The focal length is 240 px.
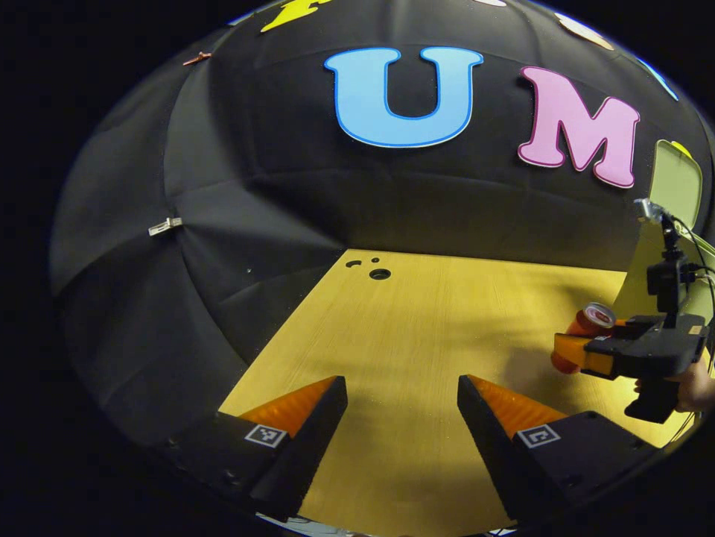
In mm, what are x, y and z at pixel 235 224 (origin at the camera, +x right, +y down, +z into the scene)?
(-347, -138, 601)

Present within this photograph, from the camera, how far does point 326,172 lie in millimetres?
534

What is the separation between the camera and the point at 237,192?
58.3cm

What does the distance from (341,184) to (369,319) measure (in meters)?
0.363

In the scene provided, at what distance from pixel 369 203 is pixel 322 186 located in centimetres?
13.0

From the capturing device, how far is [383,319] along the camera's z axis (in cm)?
44.9

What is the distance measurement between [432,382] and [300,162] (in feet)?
1.951

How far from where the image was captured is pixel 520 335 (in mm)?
350

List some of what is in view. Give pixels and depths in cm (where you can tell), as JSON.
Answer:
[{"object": "pale green bin", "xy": [635, 285]}, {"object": "wooden desktop", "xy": [427, 328], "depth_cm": 41.1}, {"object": "cable", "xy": [713, 298]}]

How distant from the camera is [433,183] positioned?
0.485 metres

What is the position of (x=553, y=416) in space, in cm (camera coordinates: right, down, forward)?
(8.8, 8.1, 6.1)

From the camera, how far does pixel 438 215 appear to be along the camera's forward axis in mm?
541

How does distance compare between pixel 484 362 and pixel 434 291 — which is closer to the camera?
pixel 484 362

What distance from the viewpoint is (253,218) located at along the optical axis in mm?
617

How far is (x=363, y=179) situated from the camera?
20.68 inches

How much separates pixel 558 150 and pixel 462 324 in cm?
48.7

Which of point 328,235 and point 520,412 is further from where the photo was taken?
point 328,235

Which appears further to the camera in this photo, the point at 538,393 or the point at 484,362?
the point at 484,362
